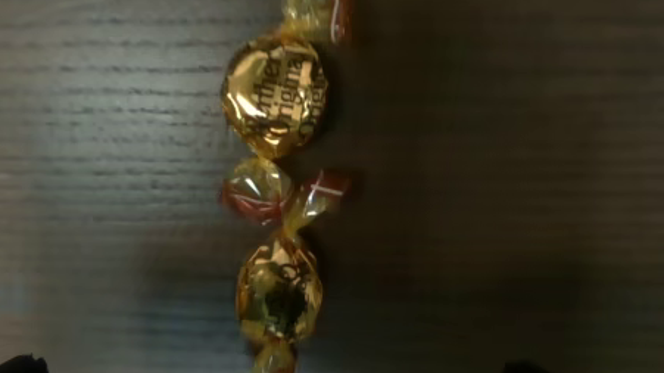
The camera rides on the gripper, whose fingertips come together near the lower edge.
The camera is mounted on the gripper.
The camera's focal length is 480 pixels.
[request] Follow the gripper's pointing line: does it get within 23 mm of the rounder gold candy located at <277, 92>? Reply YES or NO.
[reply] NO
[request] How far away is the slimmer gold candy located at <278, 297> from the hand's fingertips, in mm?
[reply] 14 mm
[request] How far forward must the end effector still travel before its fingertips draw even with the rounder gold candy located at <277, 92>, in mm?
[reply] 25 mm
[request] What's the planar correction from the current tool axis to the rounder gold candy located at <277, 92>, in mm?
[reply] left by 1 mm, up by 49 mm
